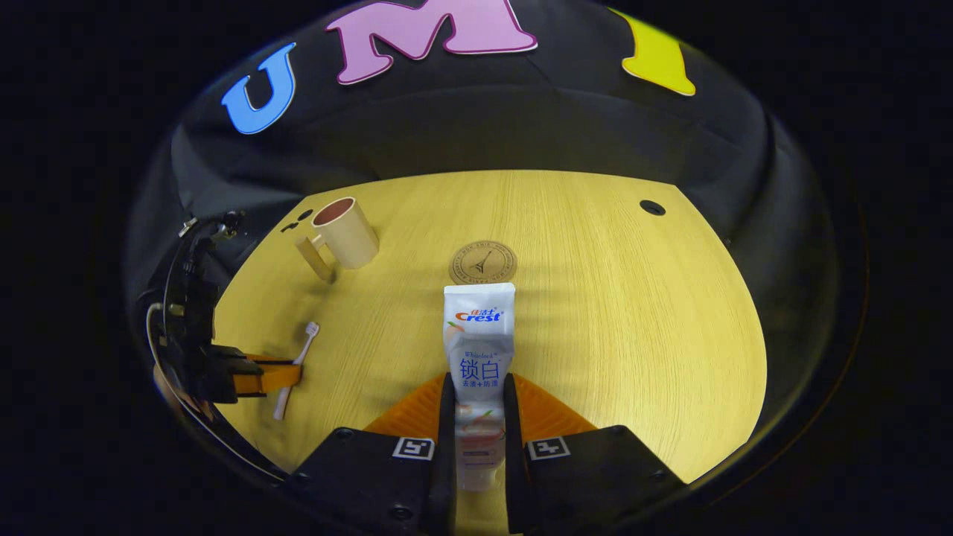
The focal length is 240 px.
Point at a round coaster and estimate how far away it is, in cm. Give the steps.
Pixel: (485, 259)
Edges: (450, 262), (516, 262)
Apparent size = 516 - 450 = 66 px
True size ~ 8.9 cm
Distance from the camera = focal length * true size / apparent size = 240 * 8.9 / 66 = 32.4 cm
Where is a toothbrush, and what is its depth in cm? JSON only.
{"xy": [313, 328], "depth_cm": 26.5}
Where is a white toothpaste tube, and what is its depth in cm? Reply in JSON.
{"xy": [478, 304], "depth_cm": 13.9}
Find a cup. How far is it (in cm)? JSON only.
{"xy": [345, 233], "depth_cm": 30.1}
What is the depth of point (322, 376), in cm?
22.5
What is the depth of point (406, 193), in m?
0.501
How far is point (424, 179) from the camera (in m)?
0.539
